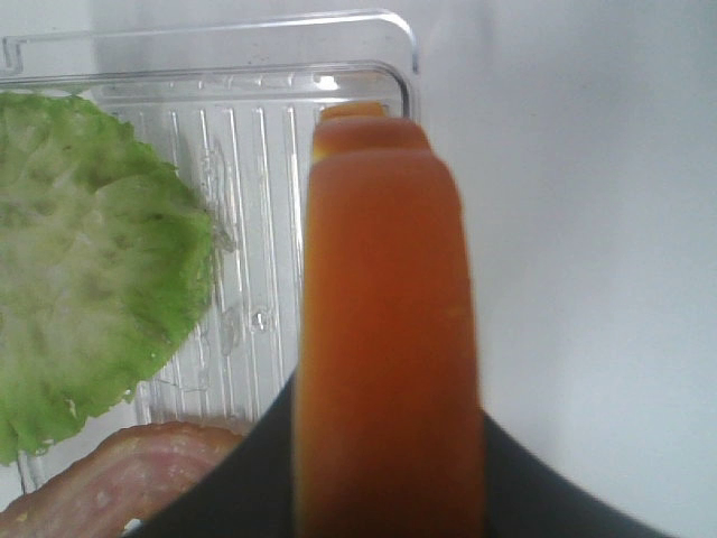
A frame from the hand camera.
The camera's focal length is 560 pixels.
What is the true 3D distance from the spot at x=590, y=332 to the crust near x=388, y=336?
13.4 cm
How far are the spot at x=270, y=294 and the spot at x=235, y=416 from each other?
5.5 cm
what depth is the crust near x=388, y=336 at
6.2 cm
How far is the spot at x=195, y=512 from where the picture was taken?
6.6 cm
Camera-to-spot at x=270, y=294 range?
20.2 cm
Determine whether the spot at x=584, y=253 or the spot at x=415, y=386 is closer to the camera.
the spot at x=415, y=386
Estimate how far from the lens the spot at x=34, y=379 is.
18.1 cm
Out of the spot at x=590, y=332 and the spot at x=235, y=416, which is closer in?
the spot at x=590, y=332
